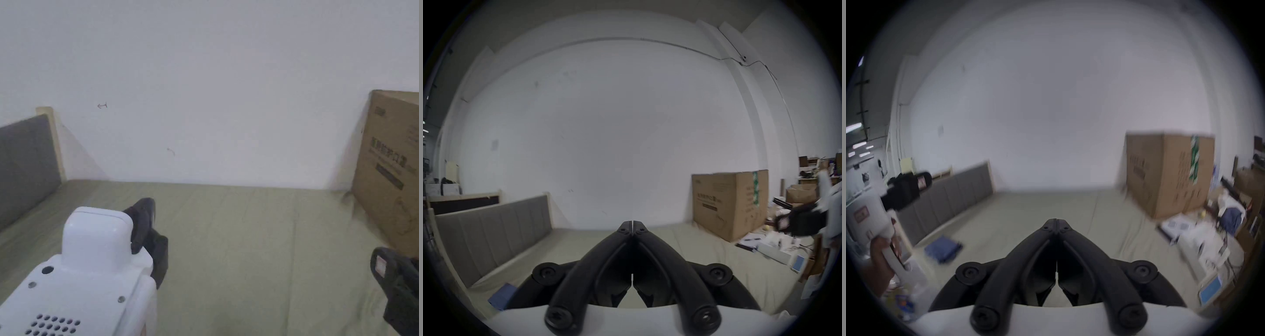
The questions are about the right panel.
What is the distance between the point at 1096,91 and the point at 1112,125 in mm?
347

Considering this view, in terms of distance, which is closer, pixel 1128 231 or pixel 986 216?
pixel 1128 231

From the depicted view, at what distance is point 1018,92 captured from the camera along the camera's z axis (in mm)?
1117

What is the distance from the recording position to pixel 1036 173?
1.292m

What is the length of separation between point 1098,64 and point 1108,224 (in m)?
1.355

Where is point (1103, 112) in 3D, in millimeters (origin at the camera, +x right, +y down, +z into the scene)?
(446, -511, 1014)

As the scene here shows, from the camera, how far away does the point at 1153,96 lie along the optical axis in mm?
837

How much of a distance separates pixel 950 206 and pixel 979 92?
4.437ft

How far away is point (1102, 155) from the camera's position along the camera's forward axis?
111.6 centimetres

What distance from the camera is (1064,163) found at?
1.207 metres

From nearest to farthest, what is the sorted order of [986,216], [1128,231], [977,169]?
[1128,231] → [986,216] → [977,169]

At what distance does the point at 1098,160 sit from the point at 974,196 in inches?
50.59

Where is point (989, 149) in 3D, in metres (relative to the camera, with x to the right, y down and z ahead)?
(-0.794, -0.223, 1.348)

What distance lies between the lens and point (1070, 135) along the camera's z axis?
1.132 meters

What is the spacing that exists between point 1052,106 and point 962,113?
4.216ft

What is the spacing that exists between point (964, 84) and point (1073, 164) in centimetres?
187.1

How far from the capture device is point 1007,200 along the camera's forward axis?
116.1 cm

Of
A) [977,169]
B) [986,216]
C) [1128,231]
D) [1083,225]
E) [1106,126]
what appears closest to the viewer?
[1128,231]

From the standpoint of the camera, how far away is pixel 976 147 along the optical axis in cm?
137.9

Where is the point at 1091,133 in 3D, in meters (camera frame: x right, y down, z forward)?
(0.331, -0.325, 1.089)

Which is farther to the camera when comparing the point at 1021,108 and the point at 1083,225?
the point at 1021,108

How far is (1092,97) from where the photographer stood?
99.8cm

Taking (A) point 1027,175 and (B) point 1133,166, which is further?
(A) point 1027,175
